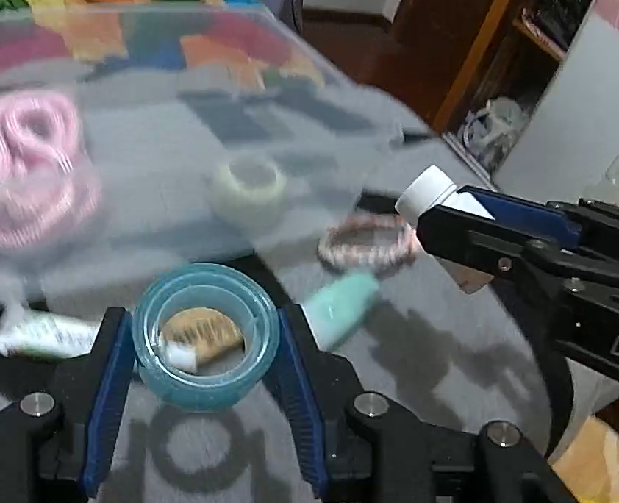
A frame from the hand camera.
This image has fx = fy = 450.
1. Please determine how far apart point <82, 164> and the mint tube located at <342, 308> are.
15.5cm.
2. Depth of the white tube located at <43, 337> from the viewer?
15.5cm.
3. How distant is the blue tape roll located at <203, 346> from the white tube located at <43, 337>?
6.6cm.
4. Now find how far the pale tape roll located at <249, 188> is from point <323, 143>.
3.9cm.
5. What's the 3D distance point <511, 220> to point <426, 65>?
231.0cm.
